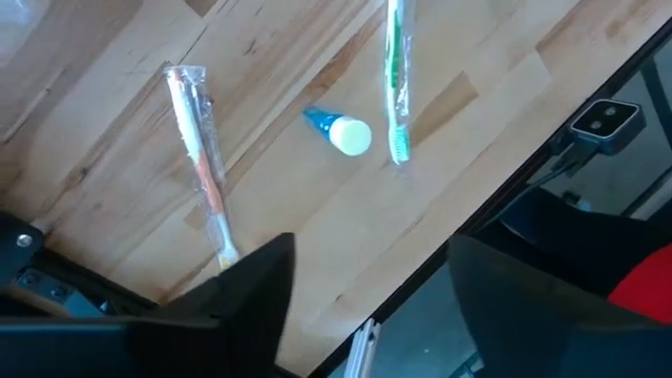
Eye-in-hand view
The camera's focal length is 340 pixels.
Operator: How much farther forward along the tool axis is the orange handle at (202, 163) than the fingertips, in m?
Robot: 0.170
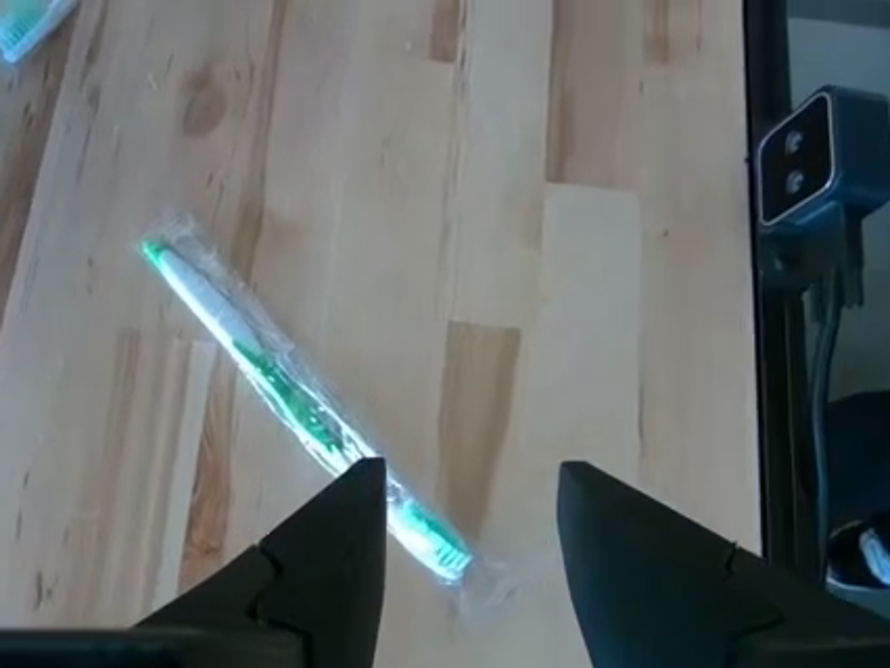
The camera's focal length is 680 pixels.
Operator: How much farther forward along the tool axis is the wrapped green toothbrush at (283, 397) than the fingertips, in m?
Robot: 0.150
